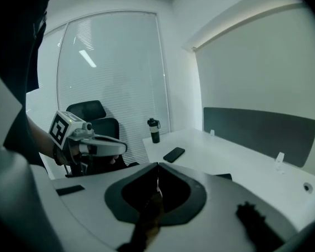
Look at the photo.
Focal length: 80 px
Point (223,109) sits 0.509 m from the camera.
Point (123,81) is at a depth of 0.728 m.
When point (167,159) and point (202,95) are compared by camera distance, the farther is point (202,95).
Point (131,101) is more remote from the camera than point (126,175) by 0.715 m.
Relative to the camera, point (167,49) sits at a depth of 0.751 m.
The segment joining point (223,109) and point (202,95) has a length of 0.455 m.
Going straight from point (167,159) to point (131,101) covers 0.624 m.
